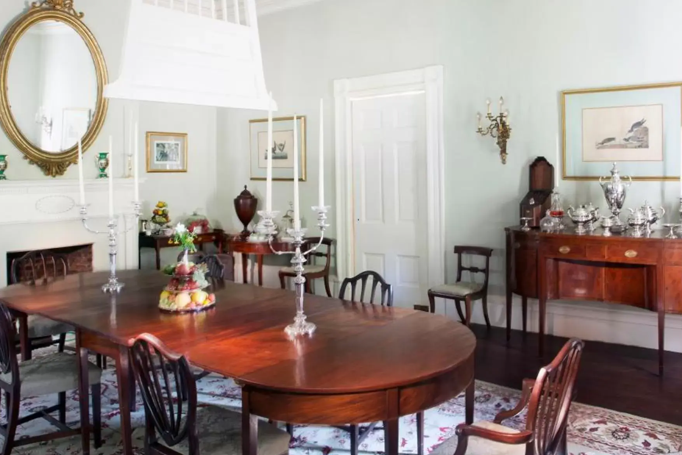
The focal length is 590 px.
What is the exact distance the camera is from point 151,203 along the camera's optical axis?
22.4 feet

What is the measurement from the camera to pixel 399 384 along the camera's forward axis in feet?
6.54

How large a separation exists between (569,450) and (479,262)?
92.2 inches

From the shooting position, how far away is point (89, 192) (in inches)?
231

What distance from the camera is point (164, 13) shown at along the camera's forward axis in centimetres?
287

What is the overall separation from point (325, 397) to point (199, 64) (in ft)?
6.04

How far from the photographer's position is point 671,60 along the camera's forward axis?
398 centimetres

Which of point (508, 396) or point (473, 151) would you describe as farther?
point (473, 151)

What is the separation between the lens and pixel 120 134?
6.22 meters

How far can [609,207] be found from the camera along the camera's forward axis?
13.9 ft

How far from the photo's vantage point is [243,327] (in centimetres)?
280

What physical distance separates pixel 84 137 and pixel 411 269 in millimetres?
3448

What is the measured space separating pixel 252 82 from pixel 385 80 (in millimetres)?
2641

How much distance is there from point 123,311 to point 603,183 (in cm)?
331

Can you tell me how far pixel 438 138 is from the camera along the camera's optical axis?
5.29 m

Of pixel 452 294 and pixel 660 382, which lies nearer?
pixel 660 382

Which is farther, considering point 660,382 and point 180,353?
point 660,382

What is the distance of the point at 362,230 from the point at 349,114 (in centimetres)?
120

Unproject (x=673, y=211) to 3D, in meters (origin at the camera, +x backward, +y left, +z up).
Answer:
(-4.09, -2.44, 0.11)

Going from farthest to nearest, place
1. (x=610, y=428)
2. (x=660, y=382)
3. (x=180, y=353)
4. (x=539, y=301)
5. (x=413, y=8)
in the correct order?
(x=413, y=8)
(x=539, y=301)
(x=660, y=382)
(x=610, y=428)
(x=180, y=353)

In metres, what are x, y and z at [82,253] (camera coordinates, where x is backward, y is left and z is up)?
(-5.98, 2.47, -0.22)

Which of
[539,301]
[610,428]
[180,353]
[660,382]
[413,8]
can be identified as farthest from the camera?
[413,8]

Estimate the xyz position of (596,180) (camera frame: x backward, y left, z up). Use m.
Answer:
(-4.42, -2.01, 0.37)
